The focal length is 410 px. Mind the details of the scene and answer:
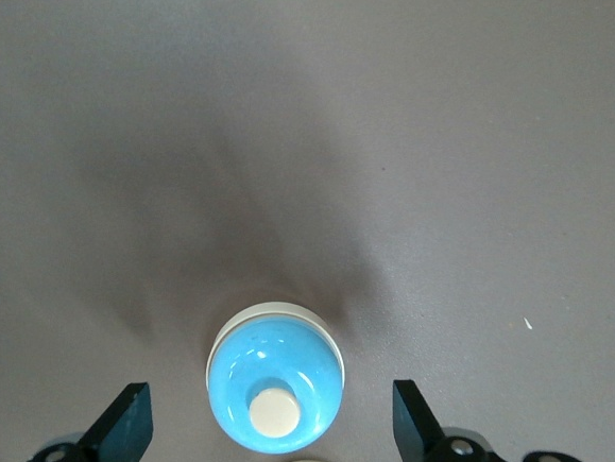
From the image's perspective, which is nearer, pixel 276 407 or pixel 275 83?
pixel 276 407

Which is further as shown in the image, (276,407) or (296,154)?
(296,154)

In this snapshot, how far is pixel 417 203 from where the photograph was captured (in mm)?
193

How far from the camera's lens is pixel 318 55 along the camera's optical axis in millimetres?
185

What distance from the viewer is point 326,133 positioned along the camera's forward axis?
0.617 feet

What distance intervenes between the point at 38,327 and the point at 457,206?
20.5 cm

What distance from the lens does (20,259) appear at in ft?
0.610

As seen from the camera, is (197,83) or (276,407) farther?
(197,83)

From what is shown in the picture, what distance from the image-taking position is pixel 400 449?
13.5 centimetres

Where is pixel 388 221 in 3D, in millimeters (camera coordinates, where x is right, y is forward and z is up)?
(38, 193, 4)

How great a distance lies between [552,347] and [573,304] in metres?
0.023

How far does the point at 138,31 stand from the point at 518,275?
0.208m

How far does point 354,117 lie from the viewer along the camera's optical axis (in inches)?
7.41

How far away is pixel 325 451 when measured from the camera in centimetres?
20.0

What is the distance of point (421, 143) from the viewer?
191 millimetres

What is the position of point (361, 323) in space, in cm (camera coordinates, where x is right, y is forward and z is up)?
(2.6, 19.6, -4.4)

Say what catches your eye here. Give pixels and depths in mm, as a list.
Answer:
- bell (275, 377): 158 mm

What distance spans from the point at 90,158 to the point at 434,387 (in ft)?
0.639
